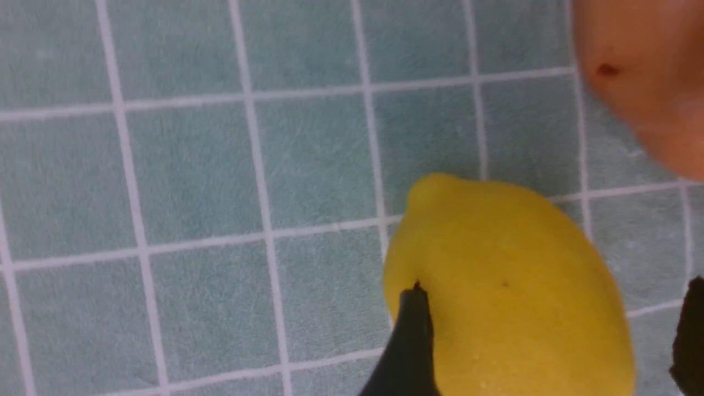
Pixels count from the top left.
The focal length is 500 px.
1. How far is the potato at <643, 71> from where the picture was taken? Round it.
Roughly 15 cm
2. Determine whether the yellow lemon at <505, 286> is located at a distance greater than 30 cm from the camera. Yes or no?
No
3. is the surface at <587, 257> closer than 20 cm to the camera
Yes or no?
Yes
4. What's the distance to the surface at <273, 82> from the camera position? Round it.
Roughly 17 cm
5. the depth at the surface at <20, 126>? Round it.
Roughly 15 cm
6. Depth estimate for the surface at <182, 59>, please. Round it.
Roughly 16 cm
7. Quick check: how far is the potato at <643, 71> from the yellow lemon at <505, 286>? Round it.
Roughly 8 cm
